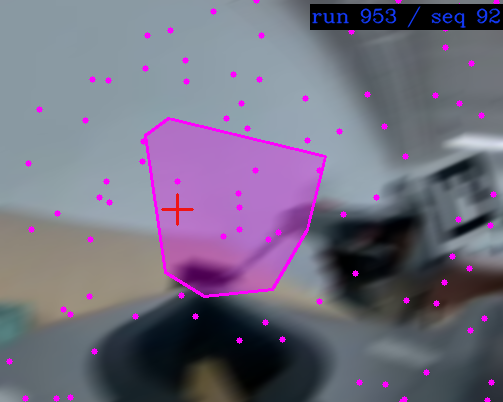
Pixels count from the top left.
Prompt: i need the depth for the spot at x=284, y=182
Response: ~4.2 feet

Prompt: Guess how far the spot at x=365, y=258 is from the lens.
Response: ~0.6 feet

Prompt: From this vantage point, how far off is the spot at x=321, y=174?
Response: ~4.7 feet

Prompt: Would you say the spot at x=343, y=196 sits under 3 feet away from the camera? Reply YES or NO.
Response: NO

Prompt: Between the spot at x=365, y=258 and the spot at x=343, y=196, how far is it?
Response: ~4.1 feet

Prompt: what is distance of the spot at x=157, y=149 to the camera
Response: ~2.3 feet

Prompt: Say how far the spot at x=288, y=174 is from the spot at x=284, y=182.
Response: ~0.2 feet

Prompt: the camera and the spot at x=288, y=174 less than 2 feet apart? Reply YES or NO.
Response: NO

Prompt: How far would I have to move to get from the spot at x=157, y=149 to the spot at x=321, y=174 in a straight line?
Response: ~3.8 feet

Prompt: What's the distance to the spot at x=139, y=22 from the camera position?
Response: ~1.7 feet

